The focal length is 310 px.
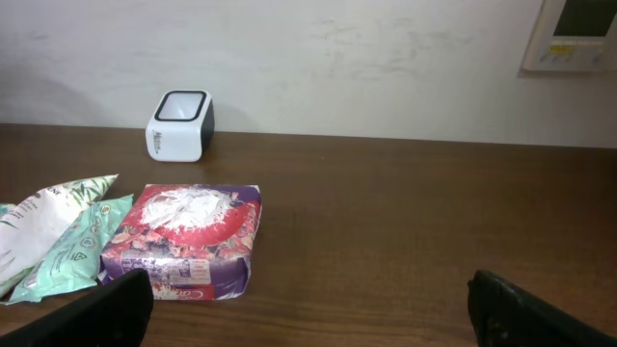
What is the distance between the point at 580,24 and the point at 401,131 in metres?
0.31

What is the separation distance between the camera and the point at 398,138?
0.62 metres

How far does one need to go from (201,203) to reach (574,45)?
620 mm

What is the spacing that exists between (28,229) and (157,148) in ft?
0.73

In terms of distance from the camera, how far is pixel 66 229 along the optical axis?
0.34m

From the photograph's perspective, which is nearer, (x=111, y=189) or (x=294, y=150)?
(x=111, y=189)

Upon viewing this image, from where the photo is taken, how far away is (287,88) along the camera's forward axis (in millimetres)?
586

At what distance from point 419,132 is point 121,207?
1.692ft

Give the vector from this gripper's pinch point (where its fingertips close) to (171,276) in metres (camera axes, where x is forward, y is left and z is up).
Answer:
(0.172, 0.115, -0.054)

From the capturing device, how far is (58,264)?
276 mm

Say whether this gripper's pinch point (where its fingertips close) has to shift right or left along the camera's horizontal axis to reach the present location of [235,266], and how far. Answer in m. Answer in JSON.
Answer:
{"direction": "left", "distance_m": 0.060}

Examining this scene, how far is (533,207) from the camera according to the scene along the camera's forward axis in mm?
428

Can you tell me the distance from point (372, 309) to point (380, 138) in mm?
400

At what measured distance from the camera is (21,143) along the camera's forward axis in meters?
0.58

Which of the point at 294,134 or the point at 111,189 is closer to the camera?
the point at 111,189

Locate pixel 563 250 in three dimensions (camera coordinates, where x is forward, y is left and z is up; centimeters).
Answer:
(35.5, -29.6, -8.9)

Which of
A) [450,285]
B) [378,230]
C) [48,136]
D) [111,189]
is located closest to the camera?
[450,285]

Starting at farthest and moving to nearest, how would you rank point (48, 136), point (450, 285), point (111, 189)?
point (48, 136), point (111, 189), point (450, 285)

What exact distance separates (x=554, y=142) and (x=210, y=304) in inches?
26.48

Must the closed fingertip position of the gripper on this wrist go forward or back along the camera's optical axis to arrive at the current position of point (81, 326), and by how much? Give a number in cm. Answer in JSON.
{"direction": "back", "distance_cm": 2.7}

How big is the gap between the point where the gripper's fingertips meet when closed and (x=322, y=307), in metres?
0.21

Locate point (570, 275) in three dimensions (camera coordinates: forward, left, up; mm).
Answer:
(324, -277, -108)

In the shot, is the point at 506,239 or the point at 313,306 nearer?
the point at 313,306

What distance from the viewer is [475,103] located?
57.3cm

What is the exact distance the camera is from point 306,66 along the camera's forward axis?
564mm

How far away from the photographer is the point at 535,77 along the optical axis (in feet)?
1.77

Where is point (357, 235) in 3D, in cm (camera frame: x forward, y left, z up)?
(37.1, -6.1, -7.5)
